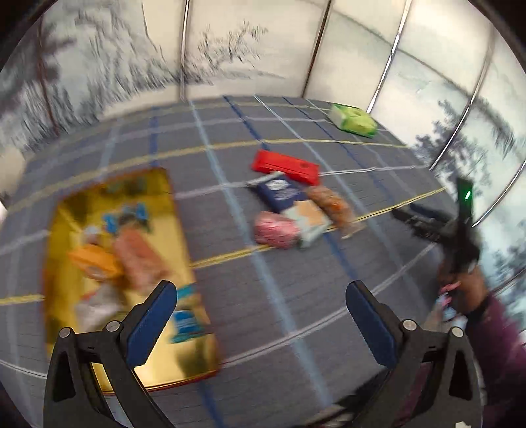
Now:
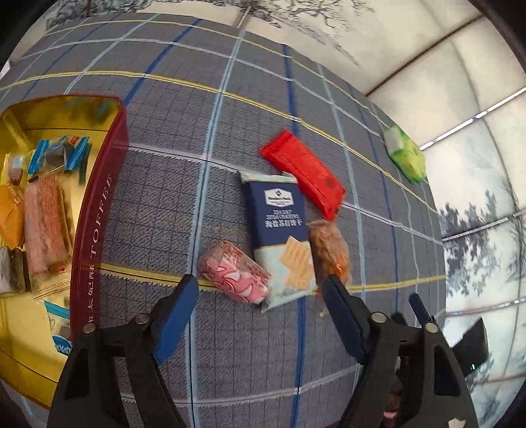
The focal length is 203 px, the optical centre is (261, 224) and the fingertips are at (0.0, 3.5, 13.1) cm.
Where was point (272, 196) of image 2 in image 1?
[272, 185]
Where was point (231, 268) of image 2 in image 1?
[273, 221]
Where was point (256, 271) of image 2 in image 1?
[287, 219]
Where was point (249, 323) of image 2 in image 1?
[303, 259]
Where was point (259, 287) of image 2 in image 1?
[293, 226]
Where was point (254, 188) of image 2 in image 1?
[260, 186]
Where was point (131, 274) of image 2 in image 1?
[215, 260]
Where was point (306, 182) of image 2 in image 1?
[288, 171]
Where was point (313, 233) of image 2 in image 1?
[310, 194]
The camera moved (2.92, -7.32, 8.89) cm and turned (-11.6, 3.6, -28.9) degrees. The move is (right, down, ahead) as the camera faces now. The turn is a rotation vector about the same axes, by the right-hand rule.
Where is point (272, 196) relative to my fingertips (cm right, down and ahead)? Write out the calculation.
Match in image 1: (272, 185)
Lens distortion: small
With the camera's turn undone = (272, 185) rotated by (11.6, -3.6, 28.9) degrees = (289, 150)
Disparity in y = 150 - 196 = -46 px
Pixels from centre = 150 - 224 = -74 px
Depth = (focal length * move down - pixels from centre * move ahead) / disparity = (203 * (-7.32) - (-74) * 8.89) / (-46) = (-1485.96 - (-657.86)) / (-46) = -828.1 / (-46) = 18.0 cm
Right of the camera = (x - centre x) * depth / focal length = (272 - 261) * 18.0 / 203 = 1.0 cm
Down from the camera = (y - centre y) * depth / focal length = (196 - 224) * 18.0 / 203 = -2.5 cm
Offset = (right, down, depth) - fingertips = (1.0, -2.5, 18.0) - (0.0, 3.5, 13.1) = (1.0, -6.0, 4.9) cm
If I closed now, would that point be between the fingertips? no
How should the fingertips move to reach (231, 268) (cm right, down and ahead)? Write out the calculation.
Match in image 1: (273, 221)
Lens distortion: small
With the camera's turn undone = (273, 221) rotated by (11.6, -3.6, 28.9) degrees = (271, 184)
Disparity in y = 184 - 268 = -84 px
Pixels from centre = 184 - 224 = -40 px
Depth = (focal length * move down - pixels from centre * move ahead) / disparity = (203 * (-7.32) - (-40) * 8.89) / (-84) = (-1485.96 - (-355.6)) / (-84) = -1130.36 / (-84) = 13.5 cm
Right of the camera = (x - centre x) * depth / focal length = (231 - 261) * 13.5 / 203 = -2.0 cm
Down from the camera = (y - centre y) * depth / focal length = (268 - 224) * 13.5 / 203 = 2.9 cm
Offset = (right, down, depth) - fingertips = (-2.0, 2.9, 13.5) - (0.0, 3.5, 13.1) = (-2.0, -0.6, 0.4) cm
If I closed now, would that point be between the fingertips? maybe
